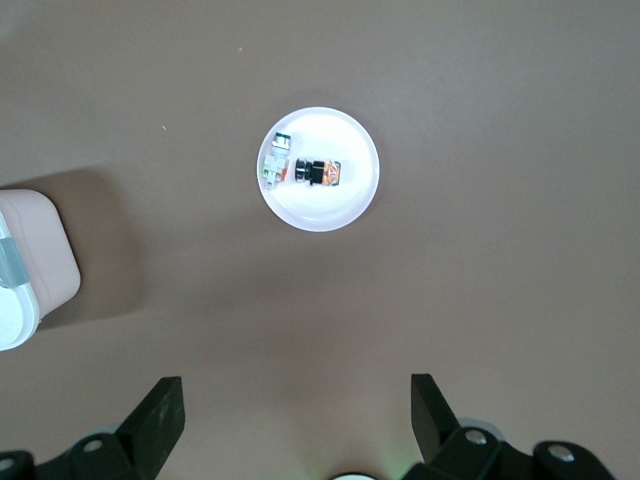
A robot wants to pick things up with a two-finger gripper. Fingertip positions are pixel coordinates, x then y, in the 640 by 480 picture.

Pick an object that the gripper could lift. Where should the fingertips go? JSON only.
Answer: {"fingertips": [[317, 191], [320, 153]]}

